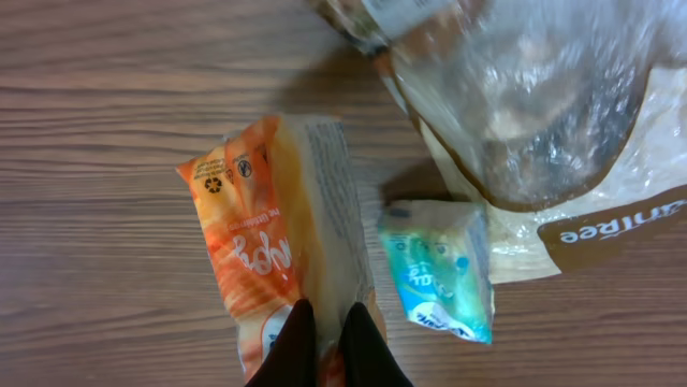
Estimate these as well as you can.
* **range to the point at (557, 345):** 9in
* **the point at (478, 111) camera distance:** 6in
* **camera distance difference the point at (219, 41) vs the point at (397, 37):** 1in
* **camera range to the point at (497, 358):** 10in
* **line length the point at (397, 37) to the point at (557, 345):** 9in
